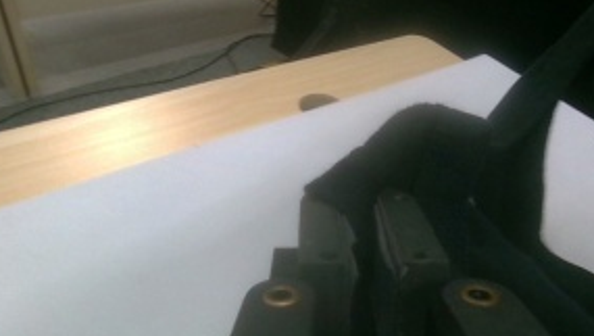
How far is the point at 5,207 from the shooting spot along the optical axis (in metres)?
0.282

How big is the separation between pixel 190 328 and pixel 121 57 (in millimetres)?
1606

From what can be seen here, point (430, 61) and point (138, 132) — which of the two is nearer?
point (138, 132)

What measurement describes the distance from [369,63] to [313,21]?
1052 mm

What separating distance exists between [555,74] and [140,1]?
150.2 cm

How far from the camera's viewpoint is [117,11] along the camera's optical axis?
190.7cm

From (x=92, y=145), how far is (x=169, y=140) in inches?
2.32

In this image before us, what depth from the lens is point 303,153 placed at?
367mm

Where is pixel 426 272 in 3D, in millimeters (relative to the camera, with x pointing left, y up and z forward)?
(-22, -18, 75)

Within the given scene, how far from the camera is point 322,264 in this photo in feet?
0.260

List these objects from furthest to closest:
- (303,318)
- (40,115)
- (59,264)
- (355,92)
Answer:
(40,115) → (355,92) → (59,264) → (303,318)

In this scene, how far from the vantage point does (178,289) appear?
0.258 metres

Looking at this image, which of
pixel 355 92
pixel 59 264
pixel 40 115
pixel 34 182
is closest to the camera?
pixel 59 264

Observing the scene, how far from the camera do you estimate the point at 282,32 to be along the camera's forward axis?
1576 mm

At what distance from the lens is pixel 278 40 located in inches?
63.31

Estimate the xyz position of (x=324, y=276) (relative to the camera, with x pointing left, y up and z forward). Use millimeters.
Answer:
(-5, -19, 79)

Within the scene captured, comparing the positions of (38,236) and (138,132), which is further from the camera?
(138,132)

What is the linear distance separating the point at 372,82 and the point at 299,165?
0.198 meters

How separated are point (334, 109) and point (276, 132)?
0.233ft

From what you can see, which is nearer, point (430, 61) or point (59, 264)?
point (59, 264)

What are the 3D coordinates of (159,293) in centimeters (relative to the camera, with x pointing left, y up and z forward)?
(7.8, -7.1, 25.4)

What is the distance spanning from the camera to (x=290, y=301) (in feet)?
0.227

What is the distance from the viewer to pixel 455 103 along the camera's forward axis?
0.466 meters
